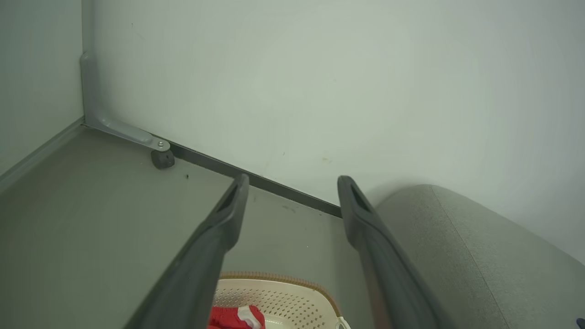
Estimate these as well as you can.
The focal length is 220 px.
**Question:** Now determine: the point at 519,240 or the basket near 278,297, which is farther from the camera?
a. the basket near 278,297 b. the point at 519,240
**Answer:** b

**Question:** hey which is further back, the point at 130,172 or the point at 520,223
a. the point at 520,223 b. the point at 130,172
**Answer:** a

**Question:** Looking at this photo, is the point at 537,87 or the point at 168,16 farther from where the picture was taken?
a. the point at 537,87 b. the point at 168,16
**Answer:** a

**Question:** Give the 3D distance separating the basket near 278,297 and the point at 520,223.
a. 56.9 cm b. 99.8 cm c. 175.0 cm d. 32.5 cm
**Answer:** b

**Question:** If you measured straight from the point at 537,87 to the point at 453,218 with a ruler, what would you get?
a. 8.2 cm b. 17.7 cm c. 81.7 cm d. 38.0 cm
**Answer:** d

**Question:** Tell me the distance between the camera and the point at 338,105.
a. 55.8 cm b. 117.3 cm c. 246.6 cm
**Answer:** a

